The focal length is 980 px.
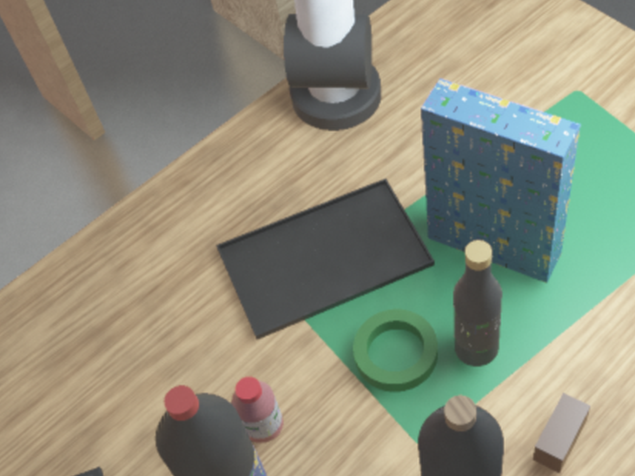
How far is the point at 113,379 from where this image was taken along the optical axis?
133.8 centimetres

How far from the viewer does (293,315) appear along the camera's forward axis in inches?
53.34

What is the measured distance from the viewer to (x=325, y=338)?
133.1 centimetres

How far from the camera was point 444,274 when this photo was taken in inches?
53.68

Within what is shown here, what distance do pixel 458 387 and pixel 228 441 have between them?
37.8 cm

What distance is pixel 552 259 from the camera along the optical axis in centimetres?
130.1

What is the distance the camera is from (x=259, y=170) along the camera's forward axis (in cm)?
151.3

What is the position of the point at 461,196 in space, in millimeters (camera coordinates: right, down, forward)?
(190, -55, 1275)

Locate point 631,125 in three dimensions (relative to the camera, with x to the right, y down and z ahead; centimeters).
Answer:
(48.6, -17.5, 147.4)

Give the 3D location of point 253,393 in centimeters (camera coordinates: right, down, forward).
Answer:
(-7.5, 18.6, 117.9)

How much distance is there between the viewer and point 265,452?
124.9 centimetres

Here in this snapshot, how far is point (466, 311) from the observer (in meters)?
1.17

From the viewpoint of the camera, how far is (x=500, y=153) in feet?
3.81

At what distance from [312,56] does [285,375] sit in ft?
1.54
